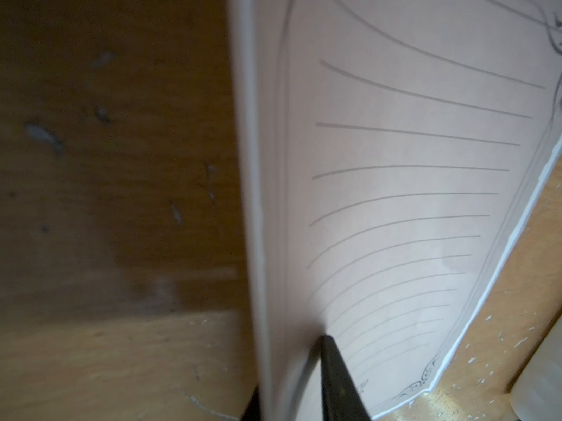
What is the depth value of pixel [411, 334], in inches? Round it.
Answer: 5
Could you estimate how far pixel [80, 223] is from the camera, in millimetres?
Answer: 69
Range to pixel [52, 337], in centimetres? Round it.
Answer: 8
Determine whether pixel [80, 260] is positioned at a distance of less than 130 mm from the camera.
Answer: Yep
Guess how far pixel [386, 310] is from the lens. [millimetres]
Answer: 119
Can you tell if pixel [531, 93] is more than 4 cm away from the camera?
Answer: Yep
